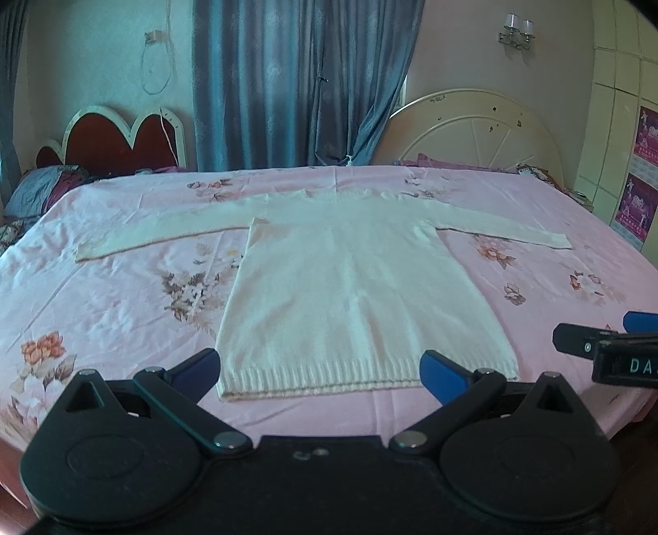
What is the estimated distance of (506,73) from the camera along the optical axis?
1.599m

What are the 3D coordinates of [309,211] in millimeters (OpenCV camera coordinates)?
(-27, -146, 653)

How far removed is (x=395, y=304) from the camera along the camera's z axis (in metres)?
0.408

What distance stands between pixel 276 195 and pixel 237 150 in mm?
1342

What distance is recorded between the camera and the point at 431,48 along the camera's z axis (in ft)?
5.012

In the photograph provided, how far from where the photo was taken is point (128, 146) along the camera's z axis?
1.691 m

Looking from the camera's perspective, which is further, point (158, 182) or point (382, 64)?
point (382, 64)

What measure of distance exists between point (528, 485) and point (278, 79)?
2024mm

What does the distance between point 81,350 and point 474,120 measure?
2.430 metres

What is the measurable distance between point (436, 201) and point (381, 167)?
0.265m

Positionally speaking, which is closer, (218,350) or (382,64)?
(218,350)

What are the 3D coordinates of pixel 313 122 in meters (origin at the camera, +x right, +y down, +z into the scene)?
(-0.048, -0.985, 1.757)

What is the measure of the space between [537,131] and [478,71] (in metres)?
0.759

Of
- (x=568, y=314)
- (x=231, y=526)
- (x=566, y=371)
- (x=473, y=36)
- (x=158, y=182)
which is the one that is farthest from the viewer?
(x=473, y=36)

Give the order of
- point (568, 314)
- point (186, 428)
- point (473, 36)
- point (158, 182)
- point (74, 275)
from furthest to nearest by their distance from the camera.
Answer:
1. point (473, 36)
2. point (158, 182)
3. point (74, 275)
4. point (568, 314)
5. point (186, 428)

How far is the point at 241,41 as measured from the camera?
1.402 meters

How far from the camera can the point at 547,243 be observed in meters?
0.583

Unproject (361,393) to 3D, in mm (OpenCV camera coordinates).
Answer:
(41, 117, 299)

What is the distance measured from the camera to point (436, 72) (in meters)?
1.630

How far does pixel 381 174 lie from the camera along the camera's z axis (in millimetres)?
883

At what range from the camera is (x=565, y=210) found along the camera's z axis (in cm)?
75.8

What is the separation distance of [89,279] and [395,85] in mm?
1937

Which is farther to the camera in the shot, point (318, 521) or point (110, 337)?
point (110, 337)
